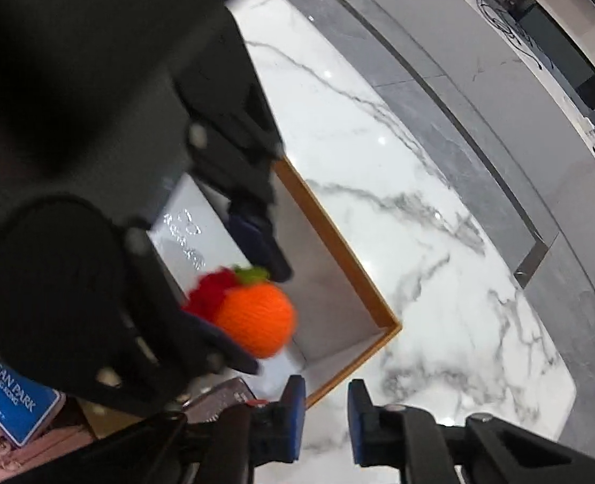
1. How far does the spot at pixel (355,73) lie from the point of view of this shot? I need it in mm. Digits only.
488
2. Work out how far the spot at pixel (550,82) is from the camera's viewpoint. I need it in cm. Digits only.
128.3
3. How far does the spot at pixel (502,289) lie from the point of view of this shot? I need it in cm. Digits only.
42.6
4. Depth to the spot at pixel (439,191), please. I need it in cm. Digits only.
44.7
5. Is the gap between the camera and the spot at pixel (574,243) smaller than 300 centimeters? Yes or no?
yes
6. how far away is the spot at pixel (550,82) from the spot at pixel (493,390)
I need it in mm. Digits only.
1477
